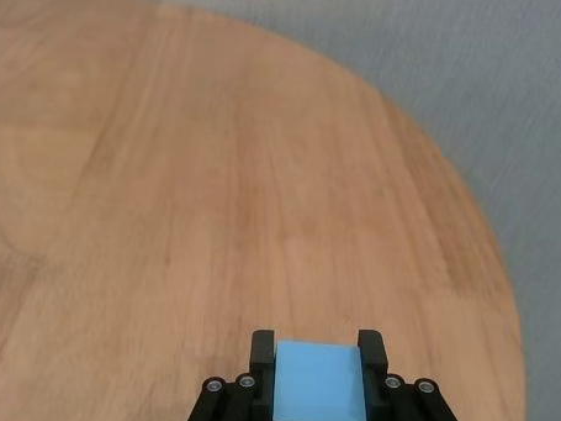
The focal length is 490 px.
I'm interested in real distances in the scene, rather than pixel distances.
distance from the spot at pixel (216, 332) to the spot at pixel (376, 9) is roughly 35.3 centimeters
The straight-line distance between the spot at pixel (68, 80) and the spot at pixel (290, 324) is 24.5 centimeters.
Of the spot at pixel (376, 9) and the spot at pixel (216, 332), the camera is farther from the spot at pixel (376, 9).
